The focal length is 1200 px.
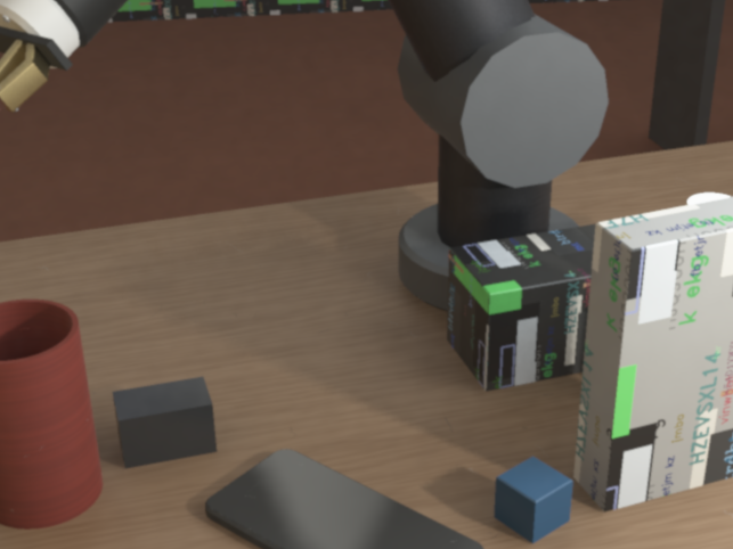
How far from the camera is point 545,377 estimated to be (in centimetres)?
77.6

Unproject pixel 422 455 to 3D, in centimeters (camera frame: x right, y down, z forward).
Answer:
(3.3, 10.7, 70.9)

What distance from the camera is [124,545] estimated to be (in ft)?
2.103

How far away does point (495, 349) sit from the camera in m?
0.753

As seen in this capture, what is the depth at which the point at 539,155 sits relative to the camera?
804mm

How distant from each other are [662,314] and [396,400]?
208 millimetres

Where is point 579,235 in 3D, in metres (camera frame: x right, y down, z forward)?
(0.141, -0.026, 0.801)

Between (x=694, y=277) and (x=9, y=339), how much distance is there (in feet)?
1.216

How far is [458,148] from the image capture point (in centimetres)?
80.3

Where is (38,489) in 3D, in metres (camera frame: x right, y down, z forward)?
(-0.176, 0.115, 0.642)

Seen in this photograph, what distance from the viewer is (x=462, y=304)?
2.564 feet

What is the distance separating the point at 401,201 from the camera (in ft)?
3.364

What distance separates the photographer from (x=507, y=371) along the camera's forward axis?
0.764 metres

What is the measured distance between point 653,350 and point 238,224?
455mm

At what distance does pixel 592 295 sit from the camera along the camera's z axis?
2.061 ft
